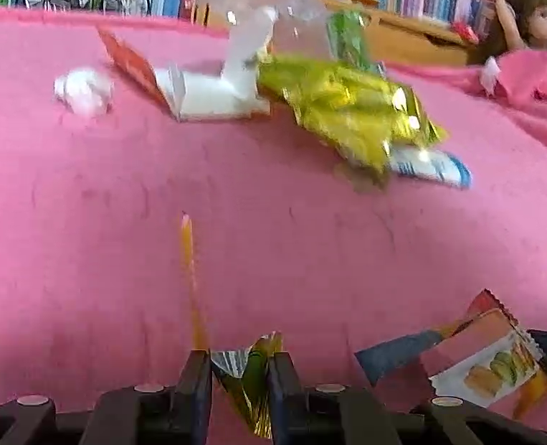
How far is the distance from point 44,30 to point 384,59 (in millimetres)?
477

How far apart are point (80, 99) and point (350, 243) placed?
0.662ft

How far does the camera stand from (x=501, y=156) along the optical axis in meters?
0.499

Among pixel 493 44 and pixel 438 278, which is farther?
pixel 493 44

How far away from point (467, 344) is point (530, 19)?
0.662 metres

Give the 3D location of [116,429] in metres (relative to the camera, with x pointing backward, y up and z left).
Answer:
(-0.081, -0.034, 0.025)

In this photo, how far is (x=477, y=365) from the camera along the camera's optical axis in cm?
17.2

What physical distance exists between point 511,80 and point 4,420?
28.55 inches

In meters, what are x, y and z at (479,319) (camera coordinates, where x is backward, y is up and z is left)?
(-0.186, -0.035, -0.076)

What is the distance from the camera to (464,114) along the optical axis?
606mm

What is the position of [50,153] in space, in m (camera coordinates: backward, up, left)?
(-0.290, 0.041, 0.128)

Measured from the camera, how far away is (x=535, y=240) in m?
0.344

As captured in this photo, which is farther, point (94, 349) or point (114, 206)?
point (114, 206)

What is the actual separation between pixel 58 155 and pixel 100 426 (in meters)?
0.241

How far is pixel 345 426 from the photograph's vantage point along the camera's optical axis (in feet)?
0.281

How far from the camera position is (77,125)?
32.9 cm

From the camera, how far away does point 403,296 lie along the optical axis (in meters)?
0.249

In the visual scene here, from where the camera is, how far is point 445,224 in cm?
32.7

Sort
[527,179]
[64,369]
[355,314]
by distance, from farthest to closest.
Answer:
[527,179]
[355,314]
[64,369]

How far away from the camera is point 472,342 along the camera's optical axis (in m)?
0.179

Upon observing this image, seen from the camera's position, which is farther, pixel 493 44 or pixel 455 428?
pixel 493 44

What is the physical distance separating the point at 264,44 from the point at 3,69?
220 millimetres

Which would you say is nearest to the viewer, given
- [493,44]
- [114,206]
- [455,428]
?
[455,428]
